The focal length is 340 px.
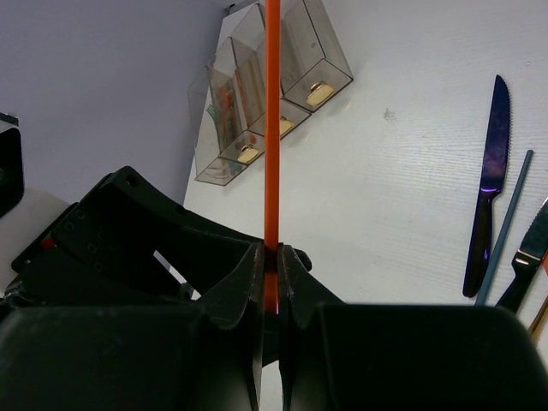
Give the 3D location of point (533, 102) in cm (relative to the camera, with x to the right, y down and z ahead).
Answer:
(23.6, -9.2, 29.9)

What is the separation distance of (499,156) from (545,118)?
4.5 cm

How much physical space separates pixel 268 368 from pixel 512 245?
0.353m

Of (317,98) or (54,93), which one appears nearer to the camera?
(317,98)

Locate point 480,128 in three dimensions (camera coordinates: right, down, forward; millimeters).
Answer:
(206, -75, 328)

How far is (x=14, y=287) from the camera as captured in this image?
123mm

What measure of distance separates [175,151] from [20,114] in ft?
0.968

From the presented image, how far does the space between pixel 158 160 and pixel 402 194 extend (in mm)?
554

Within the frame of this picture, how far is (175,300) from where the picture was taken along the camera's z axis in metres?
0.171

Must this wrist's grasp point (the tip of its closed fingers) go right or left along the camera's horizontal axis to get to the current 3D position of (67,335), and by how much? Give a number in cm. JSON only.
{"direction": "left", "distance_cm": 2.0}

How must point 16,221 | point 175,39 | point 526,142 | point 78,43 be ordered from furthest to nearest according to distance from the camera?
1. point 175,39
2. point 78,43
3. point 526,142
4. point 16,221

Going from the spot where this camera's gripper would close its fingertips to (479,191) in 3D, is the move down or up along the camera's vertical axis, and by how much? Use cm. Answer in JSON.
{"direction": "up", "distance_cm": 3.3}

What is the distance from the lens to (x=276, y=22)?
0.119m

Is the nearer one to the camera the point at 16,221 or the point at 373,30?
the point at 16,221

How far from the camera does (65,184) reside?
0.643 m

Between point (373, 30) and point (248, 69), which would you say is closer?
point (373, 30)

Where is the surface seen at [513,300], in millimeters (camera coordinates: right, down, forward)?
(207, 82, 284)

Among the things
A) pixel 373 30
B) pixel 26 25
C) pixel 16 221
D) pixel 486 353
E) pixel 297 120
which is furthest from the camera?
pixel 26 25

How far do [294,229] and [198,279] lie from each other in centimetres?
29.9

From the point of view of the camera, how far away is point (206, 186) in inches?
27.59

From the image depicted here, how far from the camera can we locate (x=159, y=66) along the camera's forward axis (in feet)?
2.380

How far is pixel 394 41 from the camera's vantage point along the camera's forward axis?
0.420 m

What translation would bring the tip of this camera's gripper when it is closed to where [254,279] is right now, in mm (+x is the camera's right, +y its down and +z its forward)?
(-5, 2, -47)

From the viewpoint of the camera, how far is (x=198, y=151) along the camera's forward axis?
71.4 cm

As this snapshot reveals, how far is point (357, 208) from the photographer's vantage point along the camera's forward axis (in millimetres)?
420

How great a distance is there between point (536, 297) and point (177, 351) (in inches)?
13.32

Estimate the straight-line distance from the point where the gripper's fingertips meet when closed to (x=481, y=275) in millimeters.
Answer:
252
